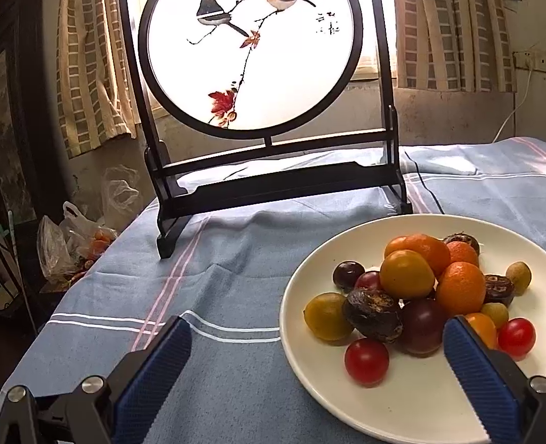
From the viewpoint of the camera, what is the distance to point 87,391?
0.211ft

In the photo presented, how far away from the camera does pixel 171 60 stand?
36.3cm

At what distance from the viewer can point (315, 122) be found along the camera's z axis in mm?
1075

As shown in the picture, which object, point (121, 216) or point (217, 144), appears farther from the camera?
point (217, 144)

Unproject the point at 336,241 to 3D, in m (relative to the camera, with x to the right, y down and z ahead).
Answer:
(0.064, 0.019, 0.309)

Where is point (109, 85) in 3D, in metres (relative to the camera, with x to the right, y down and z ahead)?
(-0.614, -0.495, 0.952)

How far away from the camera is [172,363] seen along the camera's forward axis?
0.316 ft

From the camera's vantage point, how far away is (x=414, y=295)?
200mm

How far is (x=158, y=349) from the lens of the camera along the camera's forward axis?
0.090 meters

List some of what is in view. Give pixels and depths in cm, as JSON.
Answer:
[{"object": "bird-painted screen", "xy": [252, 36], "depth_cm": 35.5}]

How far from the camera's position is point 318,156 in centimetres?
63.0

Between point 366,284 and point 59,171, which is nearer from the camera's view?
point 366,284

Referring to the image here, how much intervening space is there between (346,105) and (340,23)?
28.38 inches

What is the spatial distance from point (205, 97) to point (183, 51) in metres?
0.074

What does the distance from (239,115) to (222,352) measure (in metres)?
0.296

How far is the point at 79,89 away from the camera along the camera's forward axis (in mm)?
908

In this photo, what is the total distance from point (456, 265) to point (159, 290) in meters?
0.314

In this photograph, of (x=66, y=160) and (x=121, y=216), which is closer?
(x=121, y=216)
